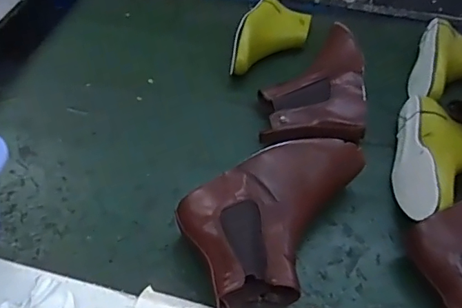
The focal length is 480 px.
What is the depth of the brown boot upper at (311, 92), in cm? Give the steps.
Endpoints: (337, 21), (337, 139)
Actual span ≈ 19.5 cm
Span in pixels = 139 - 21 = 118 px
Distance from the camera = focal length * actual span / span in pixels = 480 * 19.5 / 118 = 79.3 cm
